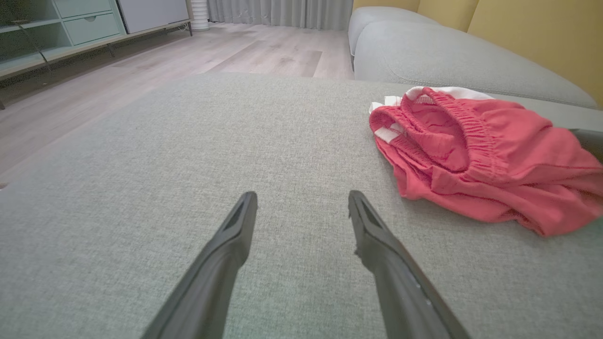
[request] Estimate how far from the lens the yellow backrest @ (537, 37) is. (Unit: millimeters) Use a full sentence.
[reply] The z-distance from the camera to the yellow backrest @ (537, 37) is 774 mm.
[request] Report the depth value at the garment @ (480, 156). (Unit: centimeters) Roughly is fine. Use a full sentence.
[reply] From the lens, the garment @ (480, 156) is about 15 cm away.
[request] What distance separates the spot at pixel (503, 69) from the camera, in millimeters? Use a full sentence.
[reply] The range from the camera to the spot at pixel (503, 69) is 565 mm.
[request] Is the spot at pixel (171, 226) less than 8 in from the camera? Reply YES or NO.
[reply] YES
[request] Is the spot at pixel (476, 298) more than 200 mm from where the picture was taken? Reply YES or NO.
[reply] NO
